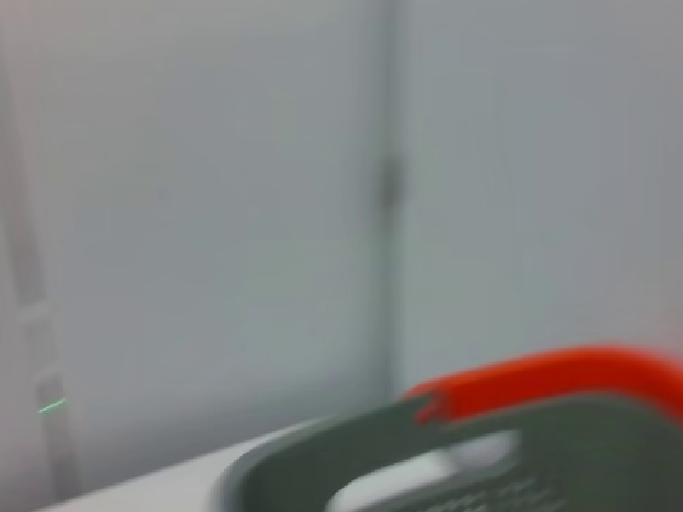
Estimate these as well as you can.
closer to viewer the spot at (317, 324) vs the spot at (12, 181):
The spot at (12, 181)
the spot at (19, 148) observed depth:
63.5 cm
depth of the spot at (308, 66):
68.5 cm
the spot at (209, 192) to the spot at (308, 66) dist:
12.6 cm
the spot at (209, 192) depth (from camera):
70.0 cm
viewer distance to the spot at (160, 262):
71.0 cm
